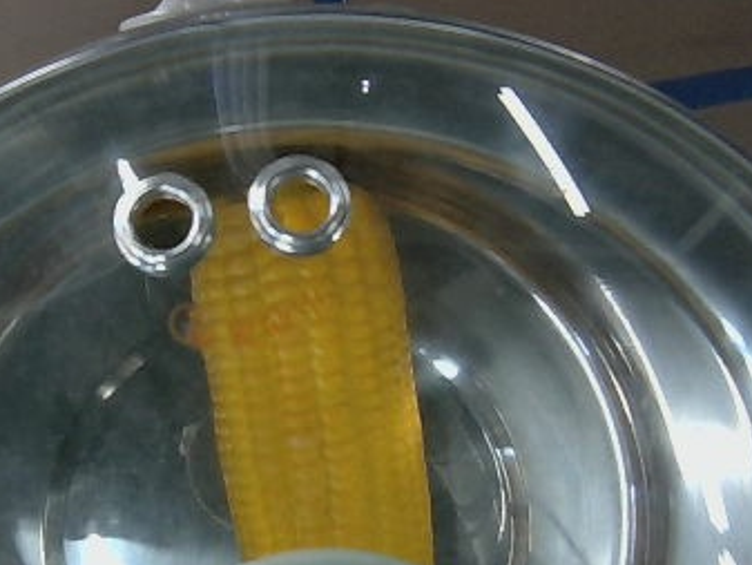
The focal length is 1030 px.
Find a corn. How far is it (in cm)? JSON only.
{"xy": [300, 336], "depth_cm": 22.5}
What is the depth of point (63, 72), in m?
0.182
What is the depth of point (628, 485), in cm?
25.4
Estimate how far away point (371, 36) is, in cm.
18.5
